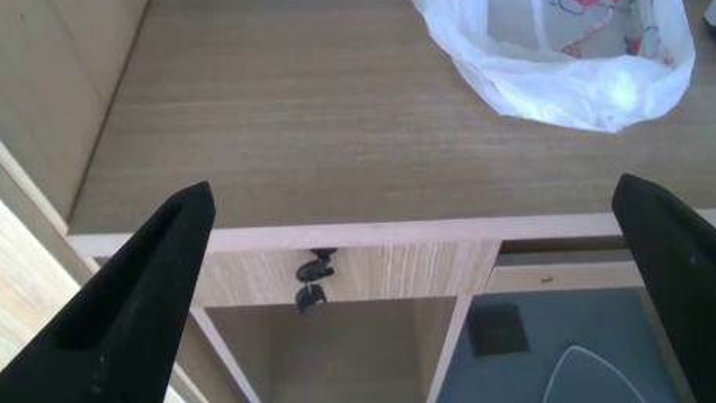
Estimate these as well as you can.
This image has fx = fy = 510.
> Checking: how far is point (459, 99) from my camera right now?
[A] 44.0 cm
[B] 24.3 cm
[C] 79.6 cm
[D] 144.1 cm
[A] 44.0 cm
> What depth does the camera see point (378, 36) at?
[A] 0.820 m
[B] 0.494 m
[B] 0.494 m
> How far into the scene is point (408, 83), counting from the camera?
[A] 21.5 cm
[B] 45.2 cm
[B] 45.2 cm
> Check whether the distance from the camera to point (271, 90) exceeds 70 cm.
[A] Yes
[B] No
[B] No
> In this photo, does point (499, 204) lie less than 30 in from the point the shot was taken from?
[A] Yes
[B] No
[A] Yes
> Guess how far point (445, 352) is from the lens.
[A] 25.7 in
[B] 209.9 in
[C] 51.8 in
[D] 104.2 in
[A] 25.7 in
